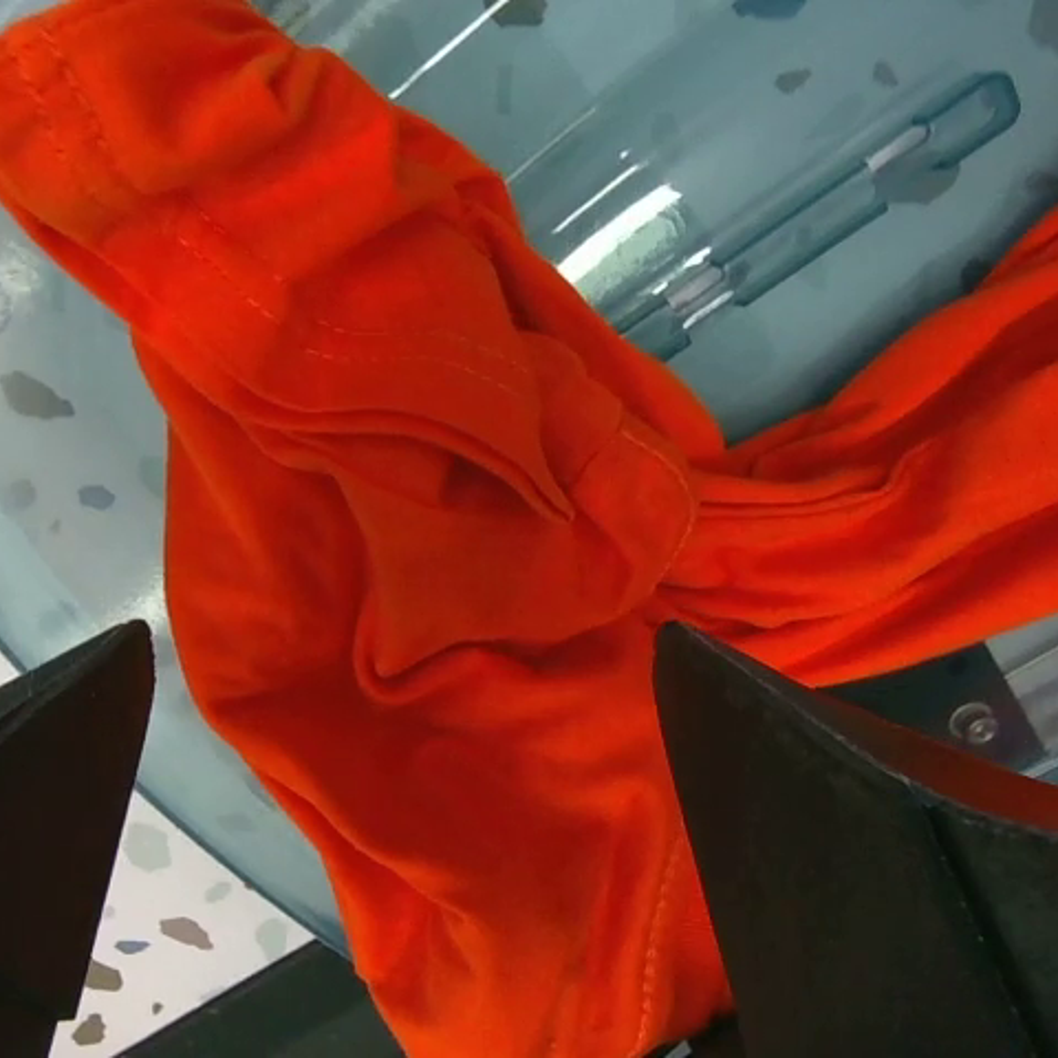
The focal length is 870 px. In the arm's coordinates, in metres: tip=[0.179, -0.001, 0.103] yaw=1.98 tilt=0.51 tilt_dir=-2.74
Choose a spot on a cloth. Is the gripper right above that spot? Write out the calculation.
Cloth: pixel (448, 501)
Where the gripper would land: (402, 578)
Gap right in the picture ≈ 0.010 m
Gap up in the picture ≈ 0.015 m
Picture right, in the arm's axes = (cos(yaw), sin(yaw)) = (cos(1.98), sin(1.98)) = (-0.398, 0.917)
Picture up, in the arm's axes = (-sin(yaw), cos(yaw)) = (-0.917, -0.398)
Move = gap right × picture right + gap up × picture up = 0.010 × (-0.398, 0.917) + 0.015 × (-0.917, -0.398) = (-0.018, 0.003) m
New position = tip + move = (0.179, -0.001) + (-0.018, 0.003) = (0.161, 0.002) m
Distance to move = √((-0.018)² + 0.003²) = 0.018 m
Lined up (within 0.02 m)? 0.018 < 0.02, so yes
